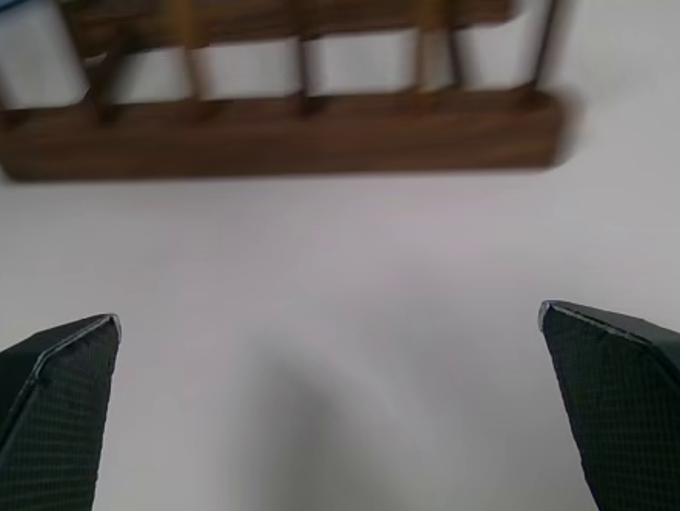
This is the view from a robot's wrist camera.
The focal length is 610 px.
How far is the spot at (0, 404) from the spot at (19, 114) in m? 0.204 m
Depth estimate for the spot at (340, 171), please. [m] 0.226 m
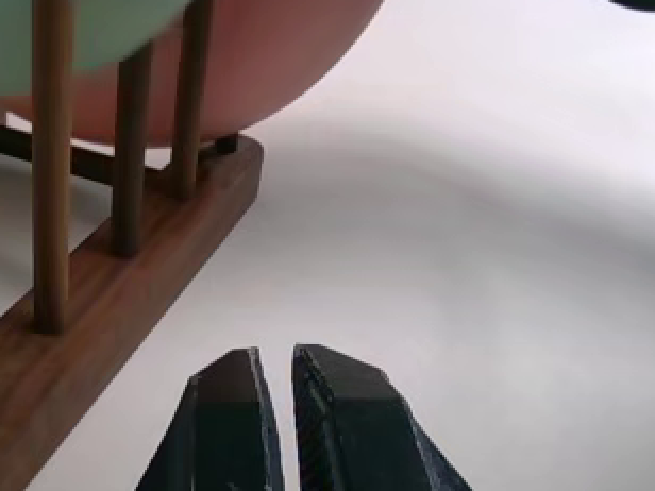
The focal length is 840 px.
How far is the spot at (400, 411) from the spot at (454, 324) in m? 0.171 m
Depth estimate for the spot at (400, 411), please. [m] 0.081 m
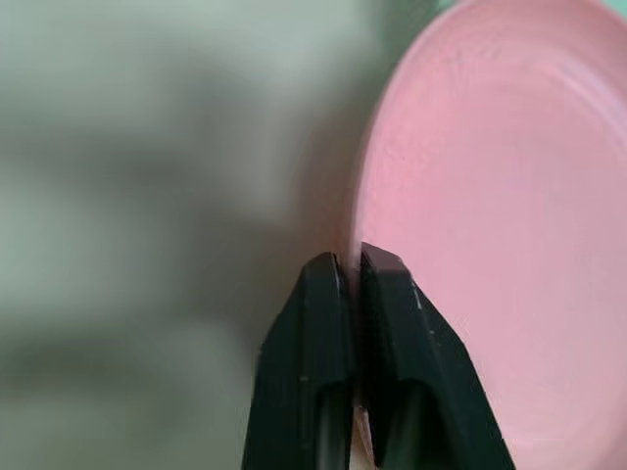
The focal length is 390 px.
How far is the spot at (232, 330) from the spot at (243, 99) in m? 0.073 m
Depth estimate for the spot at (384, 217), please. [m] 0.117 m
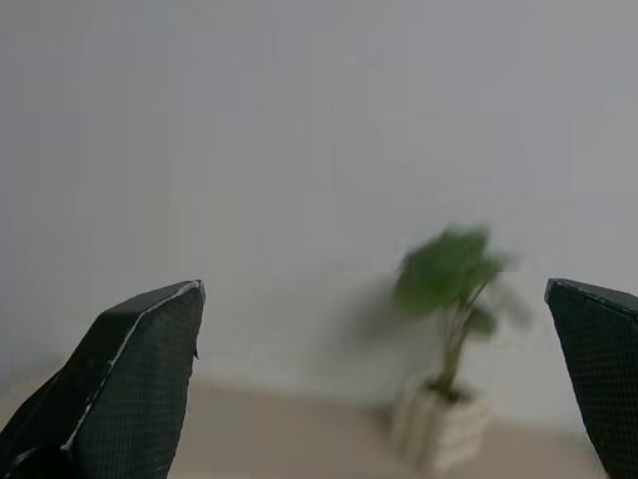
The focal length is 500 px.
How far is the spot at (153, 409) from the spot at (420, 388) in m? 0.548 m
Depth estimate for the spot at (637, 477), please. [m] 0.071 m
